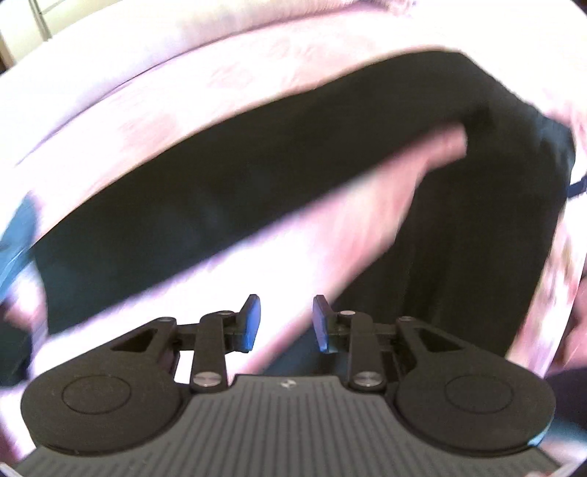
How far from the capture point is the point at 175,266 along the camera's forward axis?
0.248 m

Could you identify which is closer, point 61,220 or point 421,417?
point 421,417

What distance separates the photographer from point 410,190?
0.914 feet

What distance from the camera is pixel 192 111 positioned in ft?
1.123

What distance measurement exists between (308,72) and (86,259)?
15.89 inches

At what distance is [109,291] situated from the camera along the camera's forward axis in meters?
0.236

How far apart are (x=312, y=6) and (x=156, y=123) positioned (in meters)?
0.481

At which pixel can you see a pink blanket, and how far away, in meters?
(301, 235), 0.260 meters

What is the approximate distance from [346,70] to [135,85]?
38.1 centimetres

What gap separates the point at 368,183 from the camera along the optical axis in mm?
283

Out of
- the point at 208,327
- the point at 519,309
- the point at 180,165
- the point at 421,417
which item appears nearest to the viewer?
the point at 421,417

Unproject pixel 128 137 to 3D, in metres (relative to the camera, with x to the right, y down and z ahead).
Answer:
(-0.234, -0.153, 0.329)

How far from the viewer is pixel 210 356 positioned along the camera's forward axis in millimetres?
73

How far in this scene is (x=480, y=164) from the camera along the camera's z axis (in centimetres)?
28.7

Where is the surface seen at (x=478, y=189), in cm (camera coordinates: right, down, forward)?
(22.5, -6.5, 27.1)

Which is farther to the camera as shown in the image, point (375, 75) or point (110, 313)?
point (375, 75)

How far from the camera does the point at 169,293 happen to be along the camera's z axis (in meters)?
0.238

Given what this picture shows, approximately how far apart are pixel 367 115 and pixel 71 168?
43.9 cm
